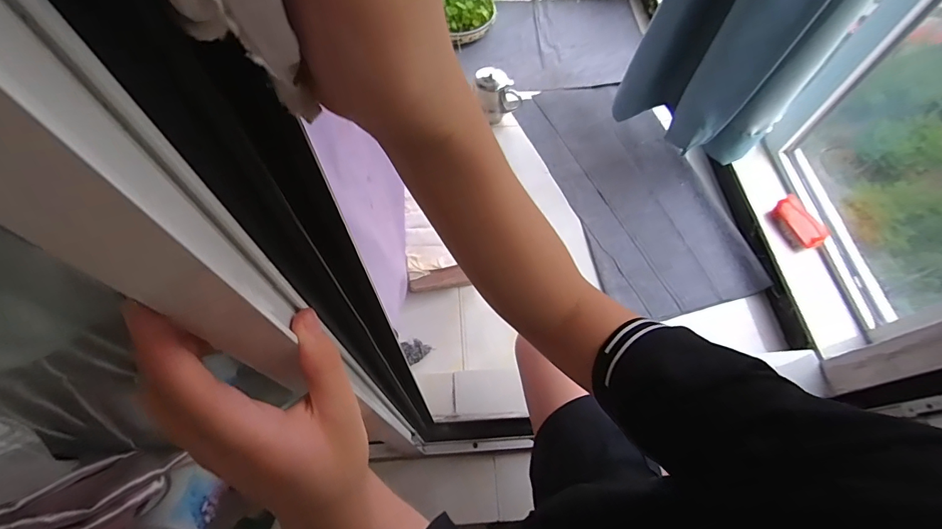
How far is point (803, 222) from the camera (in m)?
0.985
